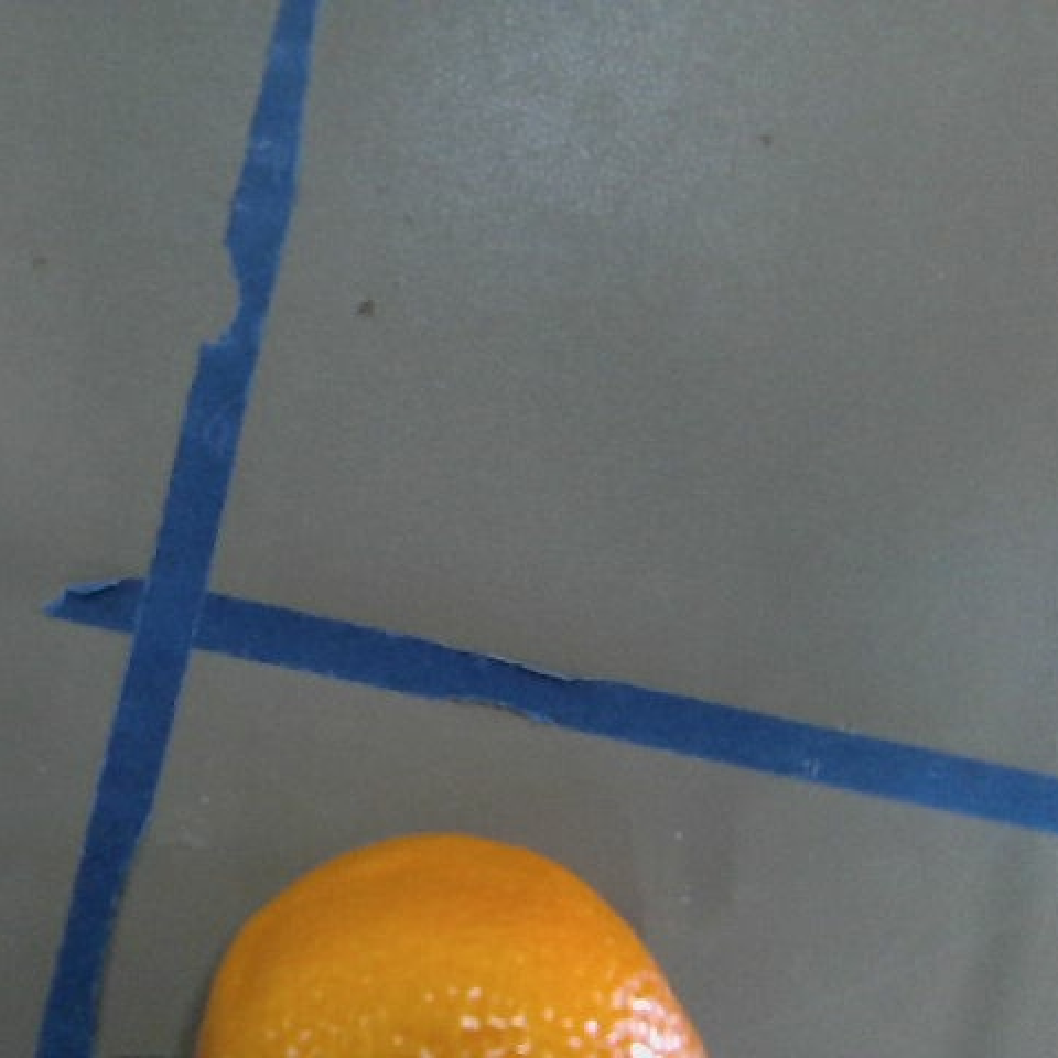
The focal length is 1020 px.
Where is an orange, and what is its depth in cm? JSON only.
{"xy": [422, 946], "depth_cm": 13.2}
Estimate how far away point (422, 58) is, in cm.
17.3
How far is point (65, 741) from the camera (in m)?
0.172
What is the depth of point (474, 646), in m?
0.174
